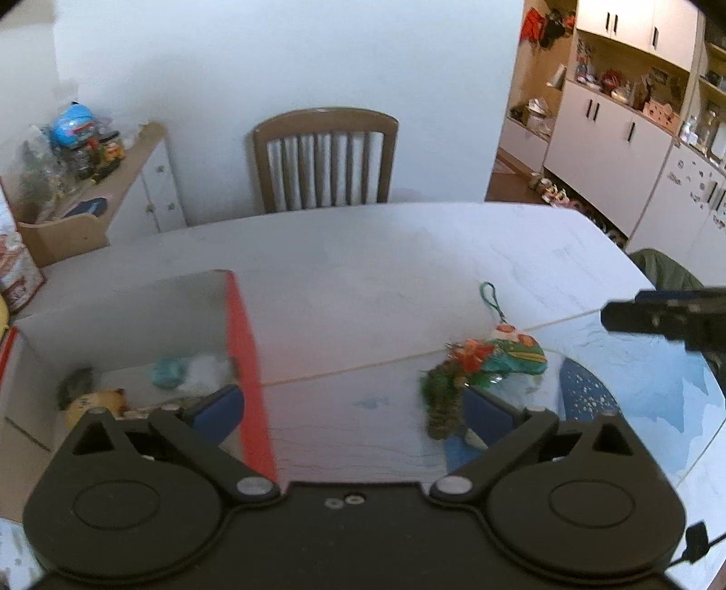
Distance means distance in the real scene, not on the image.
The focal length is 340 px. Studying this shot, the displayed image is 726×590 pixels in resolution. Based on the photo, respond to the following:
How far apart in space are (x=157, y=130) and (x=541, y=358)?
1.163 meters

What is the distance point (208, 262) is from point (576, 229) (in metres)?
0.686

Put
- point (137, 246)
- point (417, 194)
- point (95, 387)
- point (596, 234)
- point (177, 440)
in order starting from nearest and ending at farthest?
point (177, 440)
point (95, 387)
point (137, 246)
point (596, 234)
point (417, 194)

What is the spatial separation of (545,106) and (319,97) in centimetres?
231.7

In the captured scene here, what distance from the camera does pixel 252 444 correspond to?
0.201 metres

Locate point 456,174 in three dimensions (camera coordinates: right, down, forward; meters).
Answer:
(0.428, -0.578, 1.321)

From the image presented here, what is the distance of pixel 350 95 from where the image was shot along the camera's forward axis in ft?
3.209

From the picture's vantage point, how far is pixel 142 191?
0.690 meters

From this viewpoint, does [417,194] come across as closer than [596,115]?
Yes

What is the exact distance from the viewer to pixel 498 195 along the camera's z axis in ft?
7.329

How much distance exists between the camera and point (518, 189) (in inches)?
92.27

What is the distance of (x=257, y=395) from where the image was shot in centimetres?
28.3

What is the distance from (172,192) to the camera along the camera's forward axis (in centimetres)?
95.4

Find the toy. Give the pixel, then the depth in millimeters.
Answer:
(495,359), 325 millimeters

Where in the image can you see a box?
(245,345)

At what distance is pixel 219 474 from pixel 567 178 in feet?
9.224

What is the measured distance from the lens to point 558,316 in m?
0.413

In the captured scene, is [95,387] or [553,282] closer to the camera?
[95,387]

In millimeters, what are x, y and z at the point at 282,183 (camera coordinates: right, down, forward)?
(-245, -420, 1050)
